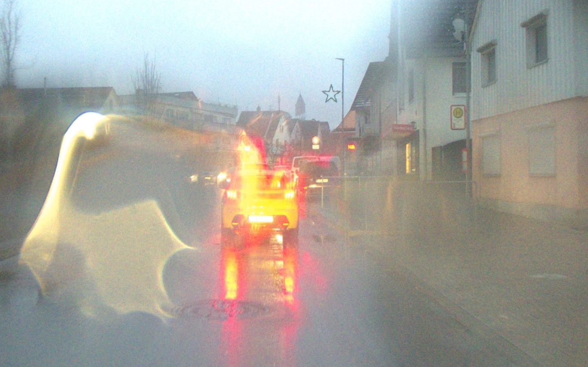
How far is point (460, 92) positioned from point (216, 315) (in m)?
23.3

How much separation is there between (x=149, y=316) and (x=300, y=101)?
5149 cm

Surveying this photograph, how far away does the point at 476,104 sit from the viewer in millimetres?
23410

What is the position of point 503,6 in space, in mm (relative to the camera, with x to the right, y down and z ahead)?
(6153, -4958, 20715)

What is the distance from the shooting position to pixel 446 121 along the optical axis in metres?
28.7

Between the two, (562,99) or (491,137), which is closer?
(562,99)

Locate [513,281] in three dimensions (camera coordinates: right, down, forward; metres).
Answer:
(2.87, 1.22, 9.34)

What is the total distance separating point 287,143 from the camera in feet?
192

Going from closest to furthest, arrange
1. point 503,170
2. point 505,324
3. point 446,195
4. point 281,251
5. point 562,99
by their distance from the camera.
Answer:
point 505,324, point 281,251, point 562,99, point 503,170, point 446,195

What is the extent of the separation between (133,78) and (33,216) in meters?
28.5

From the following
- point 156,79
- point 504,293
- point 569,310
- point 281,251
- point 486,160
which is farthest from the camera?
point 156,79

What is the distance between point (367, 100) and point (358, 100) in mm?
12395

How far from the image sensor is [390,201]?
23.6 metres

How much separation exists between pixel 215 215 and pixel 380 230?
371cm

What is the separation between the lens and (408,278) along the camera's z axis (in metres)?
9.76

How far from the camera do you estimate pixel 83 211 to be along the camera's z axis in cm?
2110

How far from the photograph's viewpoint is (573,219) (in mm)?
16418

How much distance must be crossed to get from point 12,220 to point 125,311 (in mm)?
8042

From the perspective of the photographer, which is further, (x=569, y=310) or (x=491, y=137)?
(x=491, y=137)

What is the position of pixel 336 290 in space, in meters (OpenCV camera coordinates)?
(0.54, 1.29, 8.94)

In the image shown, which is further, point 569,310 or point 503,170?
point 503,170

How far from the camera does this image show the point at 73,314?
23.8ft

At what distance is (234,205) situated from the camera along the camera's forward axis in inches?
580
